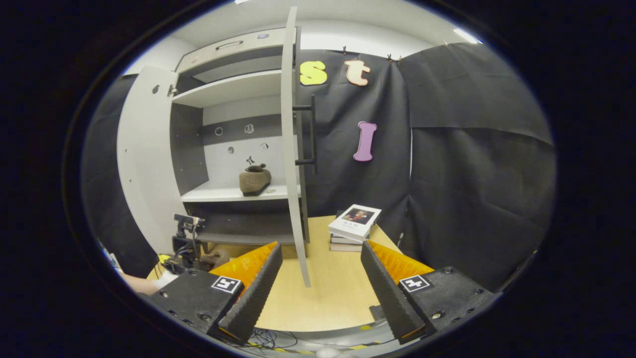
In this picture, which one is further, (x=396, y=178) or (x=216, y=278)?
(x=396, y=178)

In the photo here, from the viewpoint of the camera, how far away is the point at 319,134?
96.3cm

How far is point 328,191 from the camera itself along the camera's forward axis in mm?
1063

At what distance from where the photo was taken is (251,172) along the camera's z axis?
1.634 feet

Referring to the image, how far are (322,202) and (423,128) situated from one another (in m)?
0.91

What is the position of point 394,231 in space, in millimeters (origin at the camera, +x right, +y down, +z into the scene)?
(670, 490, 1225)

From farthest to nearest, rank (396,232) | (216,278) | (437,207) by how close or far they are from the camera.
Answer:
(396,232), (437,207), (216,278)

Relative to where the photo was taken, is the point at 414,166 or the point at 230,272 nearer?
the point at 230,272

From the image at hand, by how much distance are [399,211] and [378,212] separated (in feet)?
1.61

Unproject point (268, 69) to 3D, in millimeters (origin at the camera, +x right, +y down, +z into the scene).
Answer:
(-258, -655, 578)

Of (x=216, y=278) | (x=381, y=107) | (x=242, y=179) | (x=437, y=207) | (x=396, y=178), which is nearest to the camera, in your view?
(x=216, y=278)

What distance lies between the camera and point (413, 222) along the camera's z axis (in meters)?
1.07

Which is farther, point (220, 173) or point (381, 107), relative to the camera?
point (381, 107)

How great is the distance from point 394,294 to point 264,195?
51.4cm

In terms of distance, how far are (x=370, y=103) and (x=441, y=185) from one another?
0.77m

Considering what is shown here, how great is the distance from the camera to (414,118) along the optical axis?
2.904ft

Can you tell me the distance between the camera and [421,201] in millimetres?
976

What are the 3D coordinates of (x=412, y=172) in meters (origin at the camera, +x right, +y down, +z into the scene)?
(0.703, -0.086, 1.047)

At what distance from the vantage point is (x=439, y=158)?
767 millimetres

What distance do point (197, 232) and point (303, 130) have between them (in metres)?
0.86

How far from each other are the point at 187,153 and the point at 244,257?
69.5cm

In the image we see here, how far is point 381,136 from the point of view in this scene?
99.9 centimetres

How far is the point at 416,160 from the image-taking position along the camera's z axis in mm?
980
